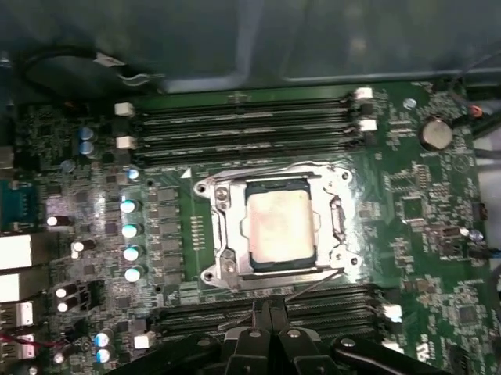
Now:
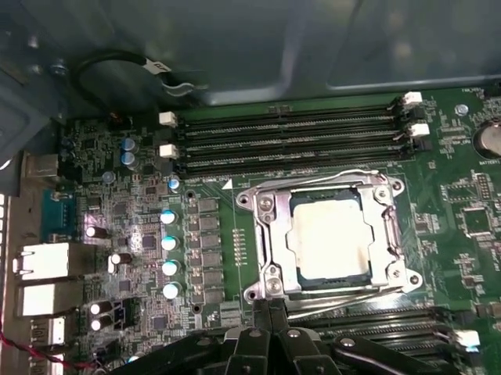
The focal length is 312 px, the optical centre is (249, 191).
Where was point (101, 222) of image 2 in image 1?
[62, 210]
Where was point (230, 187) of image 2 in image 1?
[189, 175]
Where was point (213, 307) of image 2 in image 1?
[173, 287]
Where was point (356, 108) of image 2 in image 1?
[311, 100]
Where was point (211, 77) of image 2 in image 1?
[167, 68]
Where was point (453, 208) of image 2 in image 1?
[394, 196]
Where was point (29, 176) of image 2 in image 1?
out of view
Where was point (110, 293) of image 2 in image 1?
[75, 276]
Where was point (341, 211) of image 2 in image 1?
[292, 200]
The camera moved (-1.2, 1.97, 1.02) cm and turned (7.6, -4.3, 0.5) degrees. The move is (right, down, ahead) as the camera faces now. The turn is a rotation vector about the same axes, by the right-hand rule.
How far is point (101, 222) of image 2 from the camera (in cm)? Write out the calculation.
In image 1: (62, 210)
Lens distortion: small
Without the rotation = (62, 210) rotated by (-7.6, 4.3, -0.5) degrees = (90, 252)
Parallax in y = 252 - 222 = 30 px
Pixels from centre = 252 - 191 = 61 px
Depth = (focal length · move down - pixels from centre · move ahead) / parallax = (312 · 1.97 - 61 · 1.02) / 30 = (614.64 - 62.22) / 30 = 552.42 / 30 = 18.4 cm
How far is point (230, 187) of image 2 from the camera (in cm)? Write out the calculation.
In image 1: (189, 175)
Lens distortion: small
Without the rotation = (189, 175) rotated by (-7.6, 4.3, -0.5) degrees = (213, 217)
Parallax in y = 217 - 187 = 30 px
Pixels from centre = 217 - 191 = 26 px
Depth = (focal length · move down - pixels from centre · move ahead) / parallax = (312 · 1.97 - 26 · 1.02) / 30 = (614.64 - 26.52) / 30 = 588.12 / 30 = 19.6 cm
